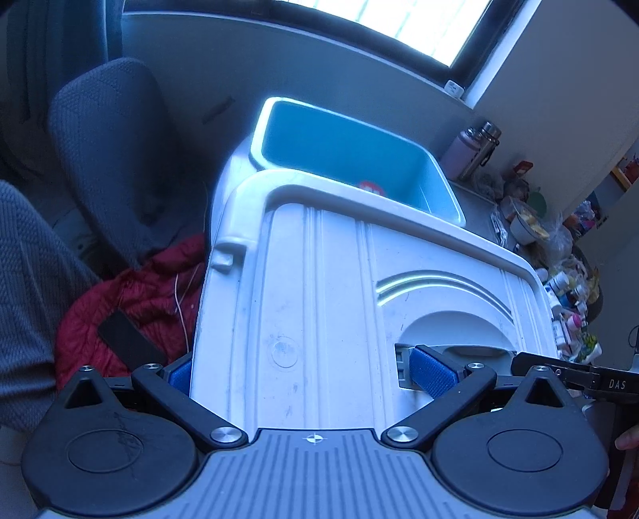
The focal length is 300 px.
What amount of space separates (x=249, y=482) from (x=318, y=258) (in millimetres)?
118

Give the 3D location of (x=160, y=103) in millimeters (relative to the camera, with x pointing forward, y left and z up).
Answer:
(686, 459, 506)

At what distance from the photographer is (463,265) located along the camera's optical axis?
20.4 centimetres

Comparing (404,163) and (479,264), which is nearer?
(479,264)

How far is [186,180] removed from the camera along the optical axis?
908mm

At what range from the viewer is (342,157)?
531mm

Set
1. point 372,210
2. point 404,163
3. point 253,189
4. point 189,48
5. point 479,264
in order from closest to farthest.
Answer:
point 253,189 < point 372,210 < point 479,264 < point 404,163 < point 189,48

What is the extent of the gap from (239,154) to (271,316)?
563 millimetres

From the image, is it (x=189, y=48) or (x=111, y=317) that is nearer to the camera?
(x=111, y=317)

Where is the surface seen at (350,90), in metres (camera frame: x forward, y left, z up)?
(0.790, -0.102, 0.567)

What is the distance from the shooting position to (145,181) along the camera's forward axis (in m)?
0.737

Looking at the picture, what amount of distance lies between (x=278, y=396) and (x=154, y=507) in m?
0.078

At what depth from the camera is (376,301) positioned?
156 mm

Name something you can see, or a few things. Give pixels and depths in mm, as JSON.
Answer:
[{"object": "open teal bin", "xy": [344, 160], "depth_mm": 536}, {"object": "black phone", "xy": [124, 339], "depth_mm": 544}, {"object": "red jacket", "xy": [132, 292], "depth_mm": 599}, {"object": "grey chair", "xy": [108, 140], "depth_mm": 541}]

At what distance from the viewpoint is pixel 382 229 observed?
0.183 meters

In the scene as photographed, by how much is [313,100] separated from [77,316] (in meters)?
0.877

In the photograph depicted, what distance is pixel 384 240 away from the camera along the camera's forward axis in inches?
7.08

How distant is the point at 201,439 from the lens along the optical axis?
61 mm
